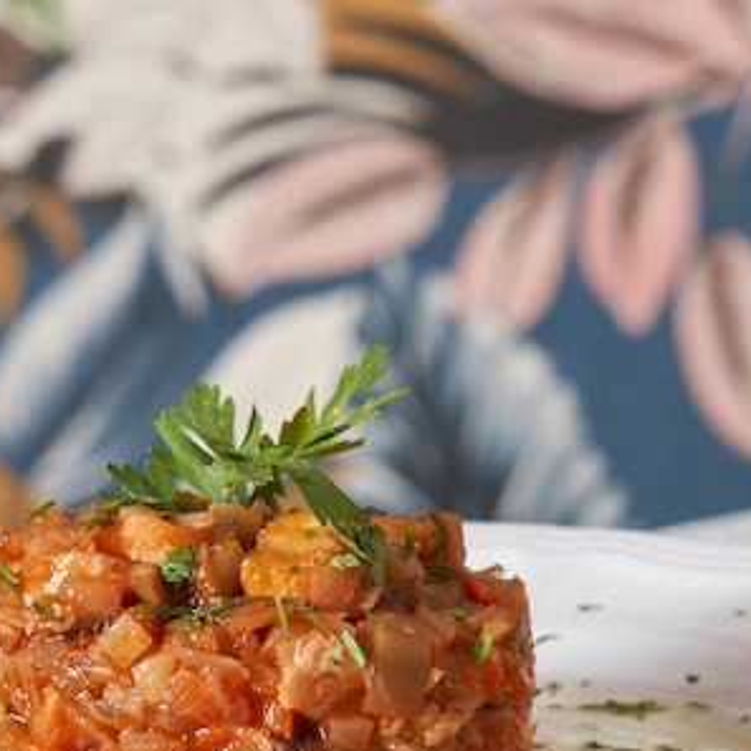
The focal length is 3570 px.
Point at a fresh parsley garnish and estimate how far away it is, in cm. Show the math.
Pixel: (261, 458)
Endpoints: (107, 469), (360, 446)
Span in pixels = sqrt((360 - 107)^2 + (469 - 446)^2) = 254 px
Real span ≈ 3.9 cm
Distance = focal length * real span / span in pixels = 3570 * 3.9 / 254 = 54.8 cm
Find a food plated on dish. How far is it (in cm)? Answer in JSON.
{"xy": [236, 633], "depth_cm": 52.7}
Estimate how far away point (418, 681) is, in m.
0.527
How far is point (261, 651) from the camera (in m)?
0.525
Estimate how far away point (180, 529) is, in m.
0.541
